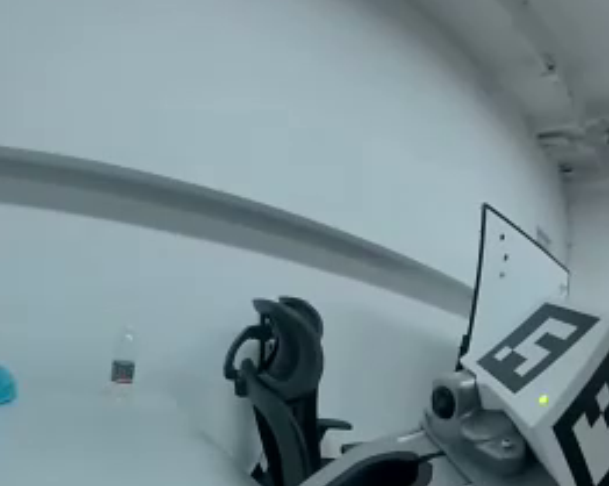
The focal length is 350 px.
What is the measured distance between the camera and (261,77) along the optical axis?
142.1 centimetres

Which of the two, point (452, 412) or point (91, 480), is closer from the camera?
point (452, 412)

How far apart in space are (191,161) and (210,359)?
70.9cm

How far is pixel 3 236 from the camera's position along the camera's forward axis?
85.9 cm

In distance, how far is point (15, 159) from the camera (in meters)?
0.900

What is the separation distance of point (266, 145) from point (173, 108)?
1.185ft

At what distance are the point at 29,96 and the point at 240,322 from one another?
3.530 ft

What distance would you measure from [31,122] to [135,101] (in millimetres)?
342

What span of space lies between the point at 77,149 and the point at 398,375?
1.786 metres

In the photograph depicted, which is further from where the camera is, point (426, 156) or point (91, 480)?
point (426, 156)

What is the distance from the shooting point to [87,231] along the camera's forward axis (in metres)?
1.032

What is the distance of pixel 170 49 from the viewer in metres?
1.209

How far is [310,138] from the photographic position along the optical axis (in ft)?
4.980

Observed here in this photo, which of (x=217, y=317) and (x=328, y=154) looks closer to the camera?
(x=217, y=317)

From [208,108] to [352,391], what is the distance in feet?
4.448

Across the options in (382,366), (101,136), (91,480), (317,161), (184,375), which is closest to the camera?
(91,480)

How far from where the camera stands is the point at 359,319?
5.649 feet

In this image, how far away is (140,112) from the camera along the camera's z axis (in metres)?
1.099

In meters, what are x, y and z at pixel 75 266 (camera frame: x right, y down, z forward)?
(-0.719, 0.036, 0.987)

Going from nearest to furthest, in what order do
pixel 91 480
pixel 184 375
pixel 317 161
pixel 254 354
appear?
pixel 91 480 → pixel 254 354 → pixel 184 375 → pixel 317 161

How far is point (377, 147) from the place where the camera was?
1.765 meters

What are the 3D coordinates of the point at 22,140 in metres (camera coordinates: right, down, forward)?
(-0.775, -0.373, 0.850)

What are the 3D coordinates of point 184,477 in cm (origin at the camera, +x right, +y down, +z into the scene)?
(-17.5, 39.0, 47.9)
